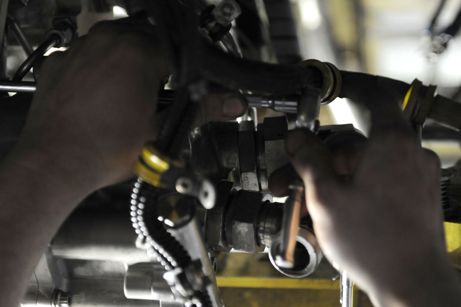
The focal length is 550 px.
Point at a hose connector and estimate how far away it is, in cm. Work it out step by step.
Location: (300, 254)
Endpoints: (273, 265), (319, 245)
Size in the image = √((319 - 273)² + (265 - 245)²) = 50 px
Physical size ≈ 4.7 cm
Depth = focal length × physical size / size in the image = 550 × 4.7 / 50 = 51.7 cm
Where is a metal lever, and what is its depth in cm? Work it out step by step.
Location: (297, 188)
Endpoints: (283, 267), (312, 87)
Size in the image = √((312 - 283)² + (267 - 87)²) = 182 px
Physical size ≈ 15.4 cm
Depth = focal length × physical size / size in the image = 550 × 15.4 / 182 = 46.5 cm
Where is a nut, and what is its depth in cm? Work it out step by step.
Location: (219, 218)
Endpoints: (214, 249), (223, 180)
Size in the image = √((223 - 214)² + (249 - 180)²) = 70 px
Physical size ≈ 7.1 cm
Depth = focal length × physical size / size in the image = 550 × 7.1 / 70 = 55.8 cm
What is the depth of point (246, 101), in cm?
53.1
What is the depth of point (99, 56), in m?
0.526
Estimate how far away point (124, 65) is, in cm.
51.5
